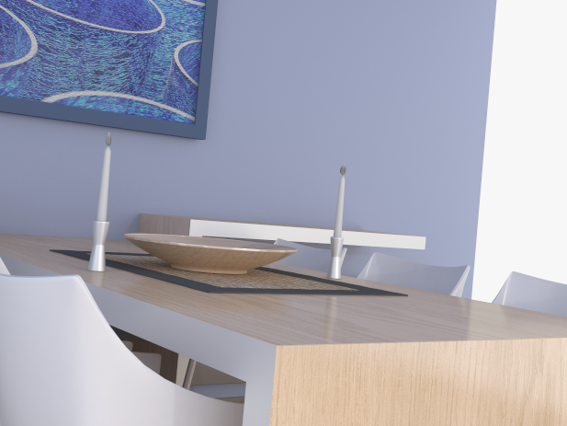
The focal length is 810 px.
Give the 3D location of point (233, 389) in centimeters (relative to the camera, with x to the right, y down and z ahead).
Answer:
(-24, 84, 391)

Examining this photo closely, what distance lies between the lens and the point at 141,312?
151 cm

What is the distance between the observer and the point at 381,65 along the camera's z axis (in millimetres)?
4340

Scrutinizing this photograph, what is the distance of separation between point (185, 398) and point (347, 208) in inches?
120

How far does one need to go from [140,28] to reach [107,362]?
2.51 m

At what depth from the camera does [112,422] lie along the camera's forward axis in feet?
3.92

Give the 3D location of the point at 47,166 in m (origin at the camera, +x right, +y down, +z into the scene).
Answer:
(-0.97, -0.19, 3.33)

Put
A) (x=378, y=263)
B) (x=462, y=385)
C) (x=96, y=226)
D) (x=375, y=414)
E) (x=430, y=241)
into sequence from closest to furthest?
1. (x=375, y=414)
2. (x=462, y=385)
3. (x=96, y=226)
4. (x=378, y=263)
5. (x=430, y=241)

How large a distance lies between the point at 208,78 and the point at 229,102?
20cm

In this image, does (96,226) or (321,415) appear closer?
(321,415)

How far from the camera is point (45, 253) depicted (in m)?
2.42

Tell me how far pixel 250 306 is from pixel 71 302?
1.58ft

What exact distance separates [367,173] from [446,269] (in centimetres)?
173

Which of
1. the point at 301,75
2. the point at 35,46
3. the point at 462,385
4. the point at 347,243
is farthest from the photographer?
the point at 301,75

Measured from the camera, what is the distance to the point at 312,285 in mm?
2131

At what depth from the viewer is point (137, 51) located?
345 cm

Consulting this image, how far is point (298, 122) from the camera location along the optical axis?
13.3 ft

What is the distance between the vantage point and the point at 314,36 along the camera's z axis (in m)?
4.07

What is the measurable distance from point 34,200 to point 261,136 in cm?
114

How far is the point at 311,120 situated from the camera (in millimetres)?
4089

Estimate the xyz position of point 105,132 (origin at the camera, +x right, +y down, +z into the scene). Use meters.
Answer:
(-0.76, -0.35, 3.46)

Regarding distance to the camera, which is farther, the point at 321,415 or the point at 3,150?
the point at 3,150

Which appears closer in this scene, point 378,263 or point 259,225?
point 378,263
